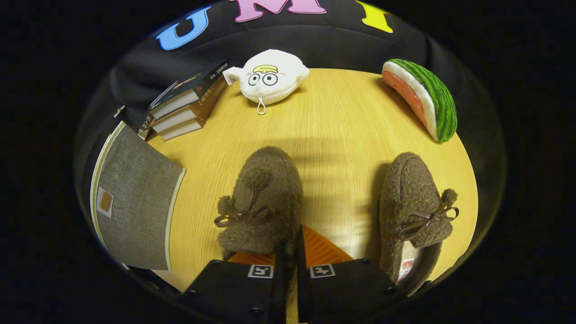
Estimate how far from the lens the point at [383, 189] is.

~14.1 centimetres

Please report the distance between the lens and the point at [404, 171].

~12.3 centimetres

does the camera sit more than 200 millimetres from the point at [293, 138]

yep

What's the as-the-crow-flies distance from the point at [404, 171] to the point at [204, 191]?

~28.2 centimetres

